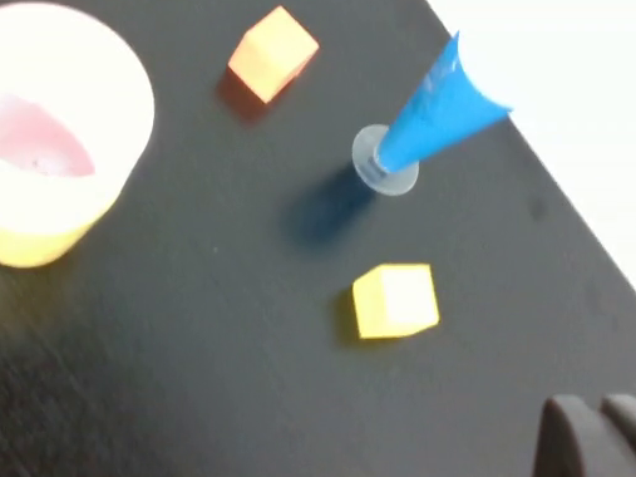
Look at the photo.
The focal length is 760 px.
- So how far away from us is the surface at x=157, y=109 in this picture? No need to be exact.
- 469 millimetres
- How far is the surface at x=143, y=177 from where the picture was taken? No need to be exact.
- 449 millimetres
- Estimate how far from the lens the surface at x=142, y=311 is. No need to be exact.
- 421 millimetres
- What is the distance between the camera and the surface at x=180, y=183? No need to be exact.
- 459 millimetres
